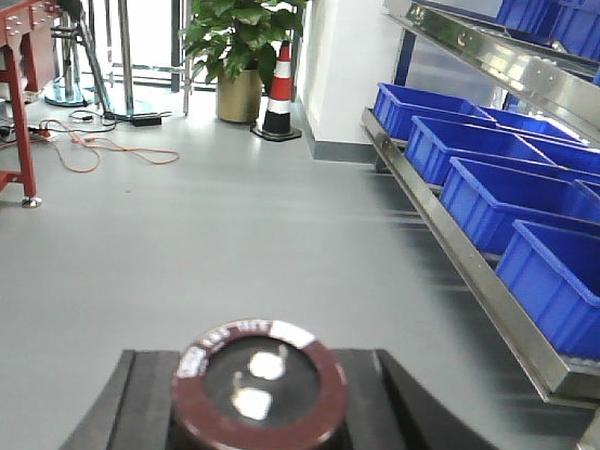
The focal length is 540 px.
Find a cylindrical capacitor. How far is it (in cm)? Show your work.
Pixel: (259, 393)
Endpoints: (175, 419), (342, 419)
Span in pixels = 342 - 175 = 167 px
Actual span ~ 2.8 cm
Distance = focal length * actual span / span in pixels = 540 * 2.8 / 167 = 9.1 cm
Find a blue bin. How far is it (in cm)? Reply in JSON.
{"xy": [548, 268], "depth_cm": 128.5}
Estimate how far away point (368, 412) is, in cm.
9.9
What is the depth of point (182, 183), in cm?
257.1
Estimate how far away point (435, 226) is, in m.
1.835
